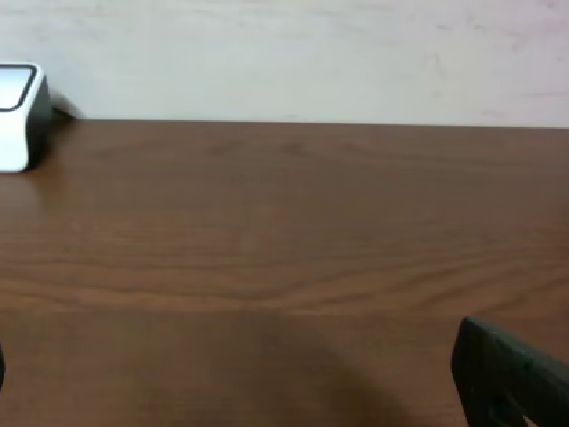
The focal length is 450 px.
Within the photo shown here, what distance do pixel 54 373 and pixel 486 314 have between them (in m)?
0.299

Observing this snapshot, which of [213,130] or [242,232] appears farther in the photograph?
[213,130]

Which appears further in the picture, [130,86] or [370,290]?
[130,86]

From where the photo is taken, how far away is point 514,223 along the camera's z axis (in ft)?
1.469

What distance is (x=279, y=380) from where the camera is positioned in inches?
10.98

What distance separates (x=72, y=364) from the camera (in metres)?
0.270

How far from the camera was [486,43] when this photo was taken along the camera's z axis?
578 millimetres

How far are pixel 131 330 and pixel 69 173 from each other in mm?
238

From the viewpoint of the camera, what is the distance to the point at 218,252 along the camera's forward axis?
1.223 feet

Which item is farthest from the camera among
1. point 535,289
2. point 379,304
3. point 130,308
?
point 535,289

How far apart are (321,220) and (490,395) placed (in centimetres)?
33.4

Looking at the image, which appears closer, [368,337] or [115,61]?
[368,337]

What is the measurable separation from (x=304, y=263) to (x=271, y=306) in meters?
0.057

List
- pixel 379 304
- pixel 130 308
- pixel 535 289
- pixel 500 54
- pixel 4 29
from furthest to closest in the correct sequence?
pixel 500 54 → pixel 4 29 → pixel 535 289 → pixel 379 304 → pixel 130 308

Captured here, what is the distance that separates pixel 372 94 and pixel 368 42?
0.068 metres

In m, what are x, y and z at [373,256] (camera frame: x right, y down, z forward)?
(0.072, 0.035, 0.387)

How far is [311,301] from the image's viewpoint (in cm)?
33.7

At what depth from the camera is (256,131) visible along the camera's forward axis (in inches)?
22.56

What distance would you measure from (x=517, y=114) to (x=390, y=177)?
253mm

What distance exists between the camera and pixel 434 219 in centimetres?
44.3

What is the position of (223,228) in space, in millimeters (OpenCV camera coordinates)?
(-56, 14, 401)

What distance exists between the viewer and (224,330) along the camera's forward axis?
12.05 inches

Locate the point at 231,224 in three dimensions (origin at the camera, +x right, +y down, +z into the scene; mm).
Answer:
(-49, 10, 406)
